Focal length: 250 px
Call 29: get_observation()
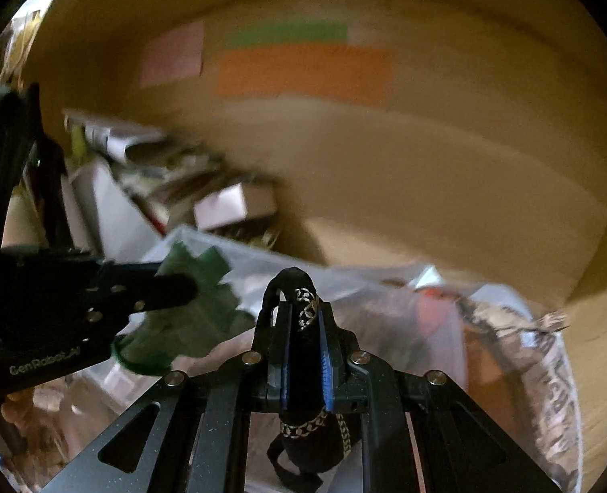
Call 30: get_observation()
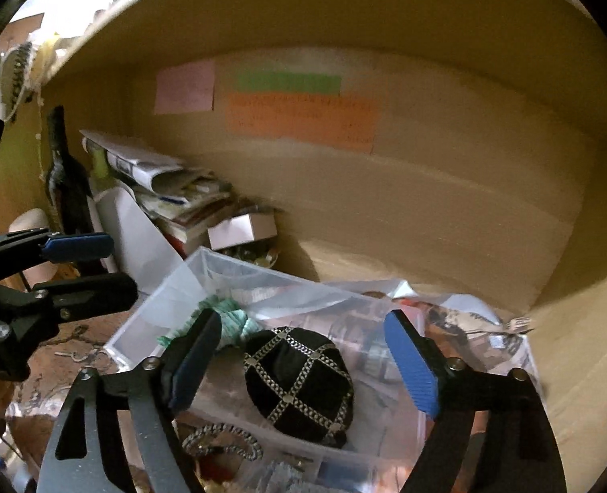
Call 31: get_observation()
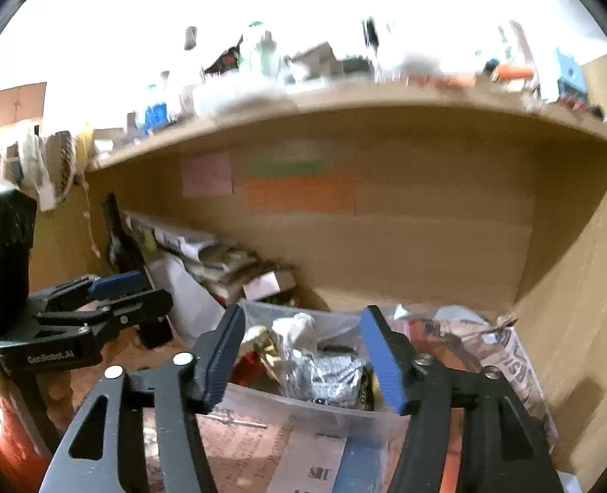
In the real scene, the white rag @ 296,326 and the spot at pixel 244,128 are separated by 0.251 m, point to point.
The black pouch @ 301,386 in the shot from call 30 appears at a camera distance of 0.194 m.
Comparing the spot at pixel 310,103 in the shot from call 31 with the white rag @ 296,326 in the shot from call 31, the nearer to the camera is the spot at pixel 310,103 in the shot from call 31.
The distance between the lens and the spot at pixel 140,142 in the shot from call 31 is 0.238 m.
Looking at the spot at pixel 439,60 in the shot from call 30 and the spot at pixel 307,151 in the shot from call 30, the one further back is the spot at pixel 307,151 in the shot from call 30.
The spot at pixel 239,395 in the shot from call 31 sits 0.230 m from the camera.
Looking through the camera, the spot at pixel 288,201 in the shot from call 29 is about 0.306 m away.
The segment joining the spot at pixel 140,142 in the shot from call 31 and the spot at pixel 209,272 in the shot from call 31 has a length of 0.242 m.
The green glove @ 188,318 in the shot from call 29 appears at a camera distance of 0.135 m.
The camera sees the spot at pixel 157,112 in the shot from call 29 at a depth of 0.309 m.
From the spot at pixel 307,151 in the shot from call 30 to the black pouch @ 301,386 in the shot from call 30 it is 0.266 m.
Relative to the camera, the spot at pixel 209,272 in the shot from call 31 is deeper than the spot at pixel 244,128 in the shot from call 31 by 0.186 m.
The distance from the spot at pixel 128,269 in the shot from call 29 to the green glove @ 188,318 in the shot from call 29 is 0.047 m.
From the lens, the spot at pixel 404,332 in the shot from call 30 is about 0.095 m away.
